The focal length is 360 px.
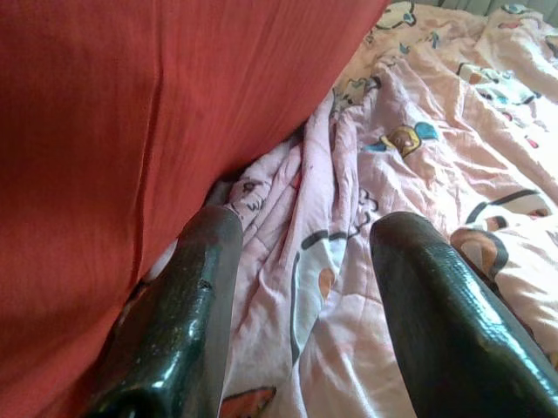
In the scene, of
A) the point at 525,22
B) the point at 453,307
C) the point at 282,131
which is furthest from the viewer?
the point at 525,22

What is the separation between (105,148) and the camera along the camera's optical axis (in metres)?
0.107

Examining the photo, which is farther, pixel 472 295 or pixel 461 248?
pixel 461 248

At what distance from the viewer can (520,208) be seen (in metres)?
0.510

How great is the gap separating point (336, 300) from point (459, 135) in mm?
435

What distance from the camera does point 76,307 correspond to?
0.494 feet

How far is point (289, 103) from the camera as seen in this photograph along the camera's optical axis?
36.8cm

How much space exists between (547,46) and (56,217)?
1.208 meters

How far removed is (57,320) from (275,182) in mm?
300

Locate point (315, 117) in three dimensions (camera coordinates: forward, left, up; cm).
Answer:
(57.1, -5.7, 14.9)

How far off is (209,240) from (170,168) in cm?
9.1

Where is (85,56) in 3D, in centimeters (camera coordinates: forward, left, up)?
(8.1, 4.5, 3.6)

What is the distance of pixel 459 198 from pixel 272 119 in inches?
12.85

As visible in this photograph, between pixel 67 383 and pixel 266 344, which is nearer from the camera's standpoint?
pixel 67 383

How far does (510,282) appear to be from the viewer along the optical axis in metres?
0.330

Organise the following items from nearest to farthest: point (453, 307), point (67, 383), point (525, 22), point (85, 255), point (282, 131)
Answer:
point (453, 307) < point (85, 255) < point (67, 383) < point (282, 131) < point (525, 22)

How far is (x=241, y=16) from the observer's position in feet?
0.492

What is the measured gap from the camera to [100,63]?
0.085m

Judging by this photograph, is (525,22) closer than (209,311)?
No

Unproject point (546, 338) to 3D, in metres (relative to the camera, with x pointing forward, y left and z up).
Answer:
(0.286, -0.220, -0.106)

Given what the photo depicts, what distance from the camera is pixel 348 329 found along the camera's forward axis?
35.8cm

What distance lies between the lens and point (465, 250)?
396 millimetres

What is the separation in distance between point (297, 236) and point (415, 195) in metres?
0.232
